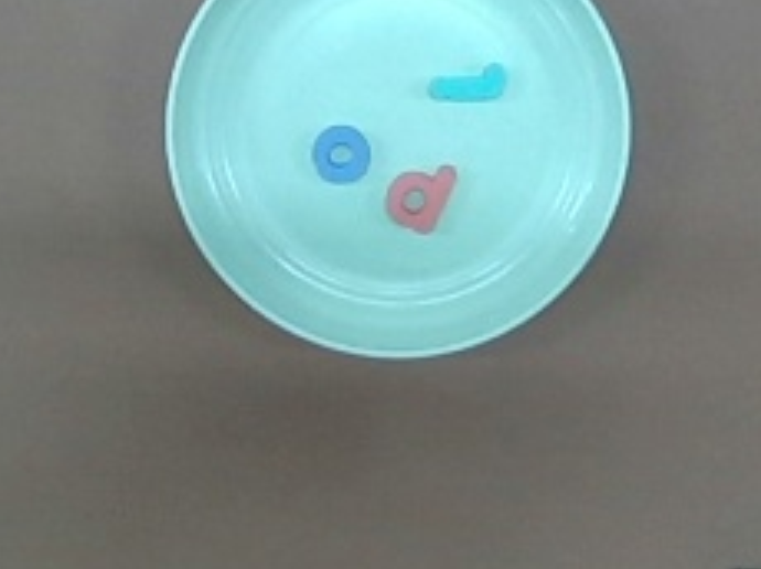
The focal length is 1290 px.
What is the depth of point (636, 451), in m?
0.597
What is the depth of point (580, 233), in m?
0.559
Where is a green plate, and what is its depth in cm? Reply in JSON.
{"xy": [368, 18], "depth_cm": 56.3}
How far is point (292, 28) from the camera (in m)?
0.562
